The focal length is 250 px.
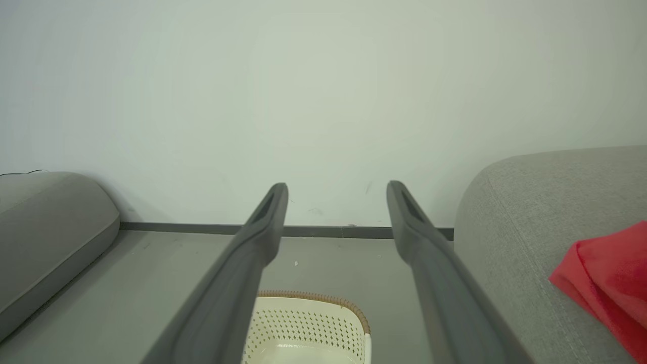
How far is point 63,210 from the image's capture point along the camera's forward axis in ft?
2.561

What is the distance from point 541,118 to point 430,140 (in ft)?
0.667

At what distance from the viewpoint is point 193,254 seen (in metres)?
0.862

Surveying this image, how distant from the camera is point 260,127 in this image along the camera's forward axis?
644mm

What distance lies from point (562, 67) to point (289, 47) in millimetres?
502

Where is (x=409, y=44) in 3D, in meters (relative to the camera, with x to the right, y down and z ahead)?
(0.159, -0.254, 0.460)

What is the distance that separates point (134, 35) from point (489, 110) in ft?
2.674

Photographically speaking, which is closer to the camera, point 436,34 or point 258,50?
point 436,34

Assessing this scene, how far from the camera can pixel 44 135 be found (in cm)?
89.2

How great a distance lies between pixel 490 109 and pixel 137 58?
2.729 ft

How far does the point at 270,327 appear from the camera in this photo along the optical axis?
0.534m

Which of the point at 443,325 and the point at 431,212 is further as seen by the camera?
the point at 431,212

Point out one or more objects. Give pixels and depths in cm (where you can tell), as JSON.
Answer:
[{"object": "clothing", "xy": [606, 273]}, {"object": "basket", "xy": [308, 323], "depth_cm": 50.2}, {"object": "seat", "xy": [525, 212], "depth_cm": 29.9}]

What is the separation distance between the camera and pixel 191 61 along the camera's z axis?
1.932 ft

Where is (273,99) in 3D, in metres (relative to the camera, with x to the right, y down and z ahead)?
(-0.119, -0.194, 0.592)

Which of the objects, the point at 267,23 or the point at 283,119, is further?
the point at 283,119

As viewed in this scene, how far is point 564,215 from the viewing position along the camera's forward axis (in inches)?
10.47

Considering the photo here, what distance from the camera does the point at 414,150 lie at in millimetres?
575
